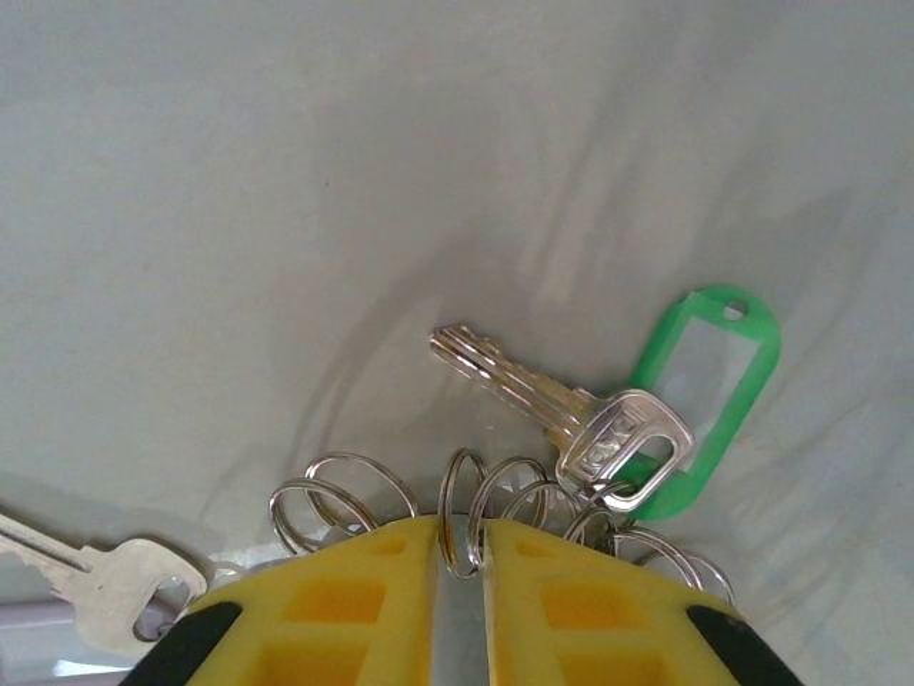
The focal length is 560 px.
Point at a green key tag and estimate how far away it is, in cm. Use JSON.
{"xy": [709, 360], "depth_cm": 10.5}
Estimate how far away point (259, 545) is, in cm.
11.3
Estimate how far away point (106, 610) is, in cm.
11.4
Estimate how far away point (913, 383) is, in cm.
11.3
